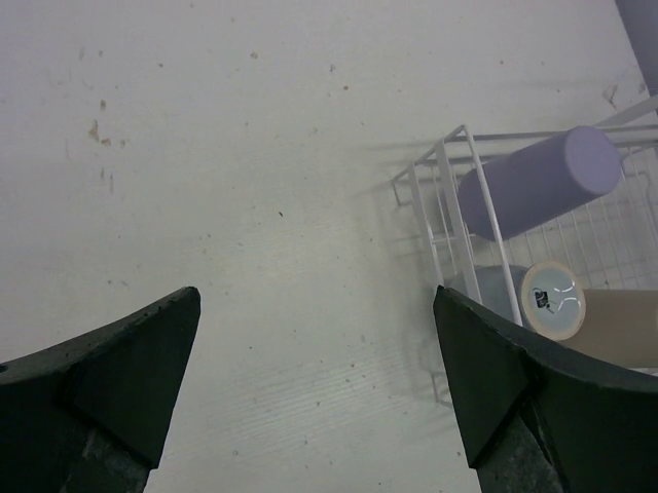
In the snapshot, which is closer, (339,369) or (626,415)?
(626,415)

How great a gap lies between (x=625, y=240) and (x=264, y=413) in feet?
1.783

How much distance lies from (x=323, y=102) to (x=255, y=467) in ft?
1.250

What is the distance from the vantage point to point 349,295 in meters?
0.420

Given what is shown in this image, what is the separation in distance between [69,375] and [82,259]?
1.045 feet

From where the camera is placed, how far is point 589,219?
551mm

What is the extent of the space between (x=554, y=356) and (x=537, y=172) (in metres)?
0.300

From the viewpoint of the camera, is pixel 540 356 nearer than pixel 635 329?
Yes

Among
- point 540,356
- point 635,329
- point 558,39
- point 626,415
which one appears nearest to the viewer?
point 626,415

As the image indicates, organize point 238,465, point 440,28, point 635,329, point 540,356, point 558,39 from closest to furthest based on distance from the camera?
point 540,356 → point 635,329 → point 238,465 → point 440,28 → point 558,39

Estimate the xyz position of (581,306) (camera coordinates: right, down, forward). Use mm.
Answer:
(206, 48, 333)

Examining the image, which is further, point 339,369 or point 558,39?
point 558,39

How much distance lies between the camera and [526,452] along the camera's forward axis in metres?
0.086

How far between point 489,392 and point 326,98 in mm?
414

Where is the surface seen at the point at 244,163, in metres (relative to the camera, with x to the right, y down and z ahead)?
(-0.093, -0.088, 0.410)

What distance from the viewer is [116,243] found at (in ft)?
1.177

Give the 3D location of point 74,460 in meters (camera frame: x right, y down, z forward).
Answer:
(-0.053, 0.043, 0.080)

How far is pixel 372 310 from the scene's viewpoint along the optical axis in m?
0.425

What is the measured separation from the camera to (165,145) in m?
0.388

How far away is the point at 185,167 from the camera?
390mm

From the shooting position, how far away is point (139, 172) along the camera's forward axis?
37.6cm

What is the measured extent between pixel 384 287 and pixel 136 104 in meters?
0.310

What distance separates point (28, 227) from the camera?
1.113 ft
